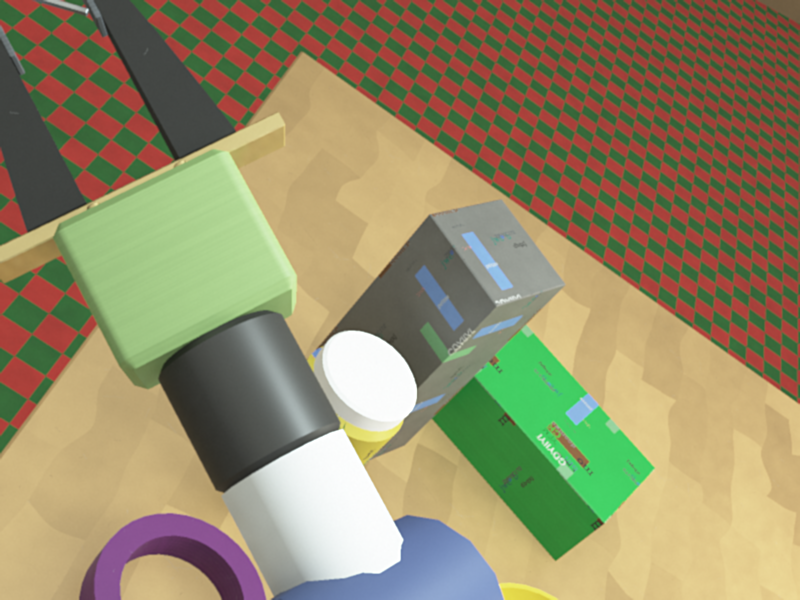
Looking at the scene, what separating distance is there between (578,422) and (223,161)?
546 millimetres

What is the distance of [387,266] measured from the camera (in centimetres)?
77.4

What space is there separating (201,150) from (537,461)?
1.638 feet

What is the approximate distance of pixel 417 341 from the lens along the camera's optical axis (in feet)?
2.524

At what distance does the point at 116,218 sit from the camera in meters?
0.427

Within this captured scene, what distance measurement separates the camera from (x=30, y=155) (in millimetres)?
444

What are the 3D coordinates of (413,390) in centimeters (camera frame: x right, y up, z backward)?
(0.8, -5.4, -73.0)

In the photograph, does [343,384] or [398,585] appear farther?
[343,384]

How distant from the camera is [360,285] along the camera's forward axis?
982mm

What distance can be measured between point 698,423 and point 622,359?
0.091 meters

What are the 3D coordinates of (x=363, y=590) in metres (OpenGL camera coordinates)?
(-0.012, -0.095, -0.402)

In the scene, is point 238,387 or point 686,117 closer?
point 238,387

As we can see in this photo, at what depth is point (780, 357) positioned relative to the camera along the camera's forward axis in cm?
262.9

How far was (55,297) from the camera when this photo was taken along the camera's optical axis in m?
1.669

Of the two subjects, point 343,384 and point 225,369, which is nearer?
point 225,369

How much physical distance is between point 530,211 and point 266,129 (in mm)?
2024

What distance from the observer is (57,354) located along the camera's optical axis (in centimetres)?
161.3

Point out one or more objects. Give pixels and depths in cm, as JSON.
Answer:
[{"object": "box", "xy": [453, 302], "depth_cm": 74.4}]
